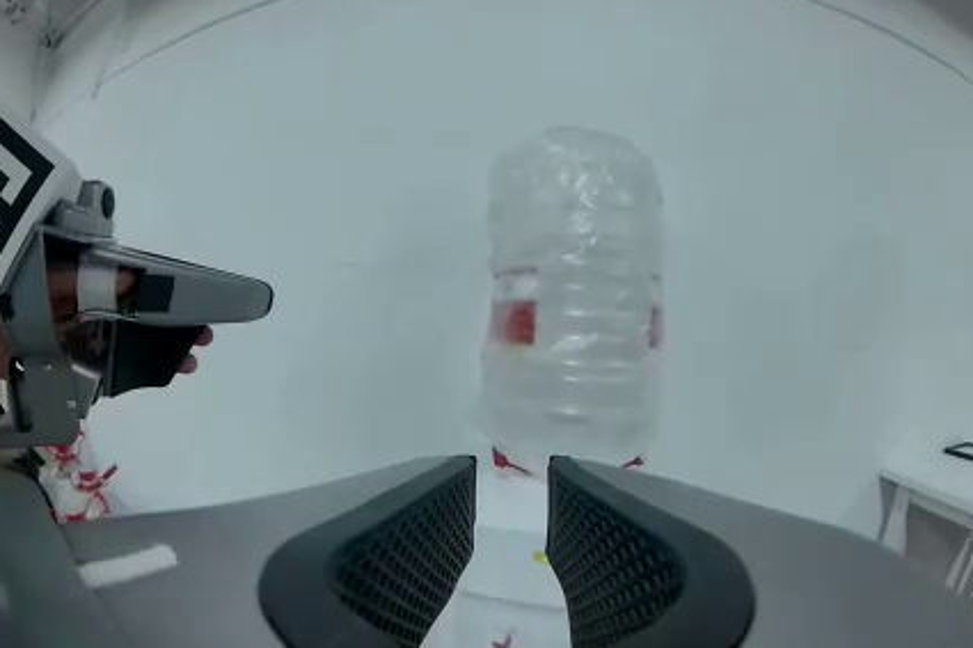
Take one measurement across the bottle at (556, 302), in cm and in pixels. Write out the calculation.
Real size ≈ 21.7 cm
Edges: (494, 301), (661, 306)
Size in the image = √((661 - 494)² + (306 - 301)²) = 167 px
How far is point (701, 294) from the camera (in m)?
0.629
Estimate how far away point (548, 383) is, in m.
0.406
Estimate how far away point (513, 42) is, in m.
0.727
